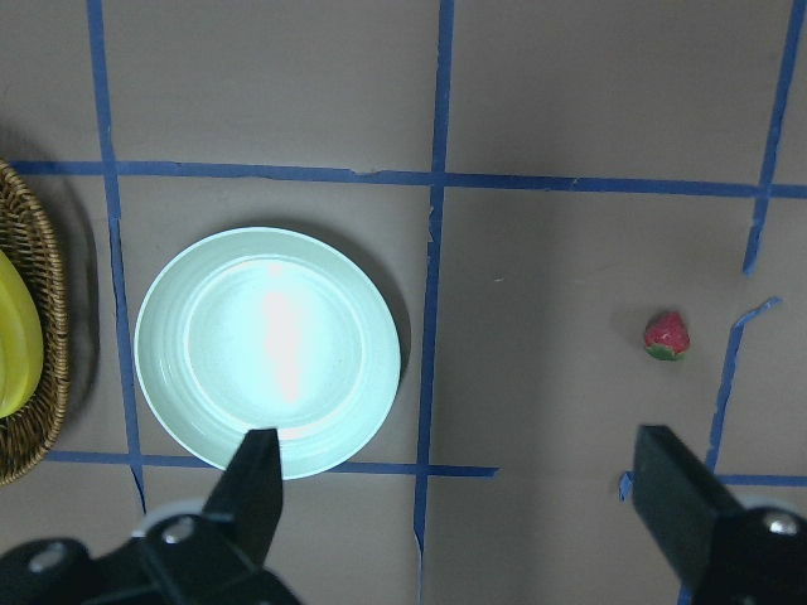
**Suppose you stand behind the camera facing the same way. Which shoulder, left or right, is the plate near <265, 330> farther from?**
Right

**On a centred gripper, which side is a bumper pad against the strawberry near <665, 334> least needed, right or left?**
Left

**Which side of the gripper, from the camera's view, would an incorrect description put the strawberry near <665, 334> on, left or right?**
Left

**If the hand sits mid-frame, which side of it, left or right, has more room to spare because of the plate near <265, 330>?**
Right

